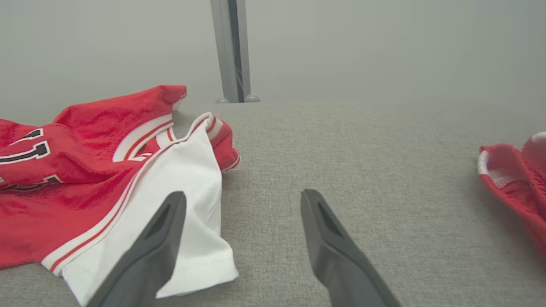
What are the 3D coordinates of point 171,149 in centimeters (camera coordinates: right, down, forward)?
(-7.0, -0.3, 19.0)

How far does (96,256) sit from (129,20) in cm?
59.6

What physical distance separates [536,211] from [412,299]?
0.110 m

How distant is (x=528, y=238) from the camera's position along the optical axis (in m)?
0.208

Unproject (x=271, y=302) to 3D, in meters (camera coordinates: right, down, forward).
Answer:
(-0.001, 0.088, 0.164)

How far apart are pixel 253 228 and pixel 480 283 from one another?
0.146m

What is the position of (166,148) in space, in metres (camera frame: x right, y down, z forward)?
(-0.075, -0.004, 0.194)

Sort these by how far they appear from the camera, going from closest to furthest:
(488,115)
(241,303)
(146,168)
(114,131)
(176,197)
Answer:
(176,197) → (241,303) → (146,168) → (114,131) → (488,115)

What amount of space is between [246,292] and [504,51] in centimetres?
77.2

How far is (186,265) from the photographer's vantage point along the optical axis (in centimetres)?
14.5

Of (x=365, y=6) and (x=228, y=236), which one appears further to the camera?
(x=365, y=6)

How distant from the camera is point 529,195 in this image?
0.212 metres

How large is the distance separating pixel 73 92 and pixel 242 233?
2.386 ft

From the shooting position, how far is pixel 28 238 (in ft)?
0.581

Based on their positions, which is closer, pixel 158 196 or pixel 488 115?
pixel 158 196

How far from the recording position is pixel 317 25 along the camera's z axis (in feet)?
2.080

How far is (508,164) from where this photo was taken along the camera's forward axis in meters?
0.235

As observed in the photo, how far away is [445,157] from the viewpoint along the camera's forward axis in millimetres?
287

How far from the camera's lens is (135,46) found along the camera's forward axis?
635 millimetres

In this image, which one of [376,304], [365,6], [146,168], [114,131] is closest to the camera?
[376,304]

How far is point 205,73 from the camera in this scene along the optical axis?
26.79 inches

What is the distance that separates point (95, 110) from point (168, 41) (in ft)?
1.415

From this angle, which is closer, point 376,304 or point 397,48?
point 376,304
